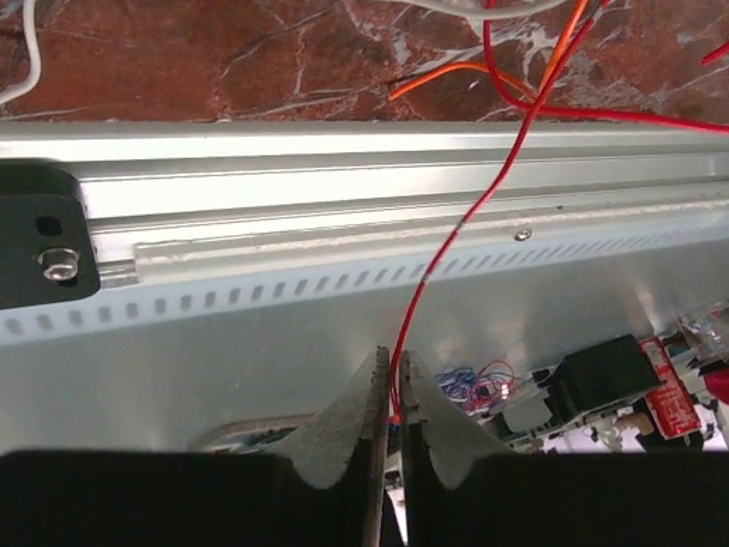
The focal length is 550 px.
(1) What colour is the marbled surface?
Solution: Reddish brown
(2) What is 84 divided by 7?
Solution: 84 divided by 7 is 12.
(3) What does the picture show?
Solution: A gripper's jaws hold a red wire in front of a silver metal rail, with a reddish-brown marbled surface, more wires and some cluttered items around it.
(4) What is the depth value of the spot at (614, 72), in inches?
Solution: approx. 7.9 in
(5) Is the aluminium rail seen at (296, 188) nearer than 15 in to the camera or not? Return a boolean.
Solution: true
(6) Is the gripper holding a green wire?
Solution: No, the wire between the jaws is red.
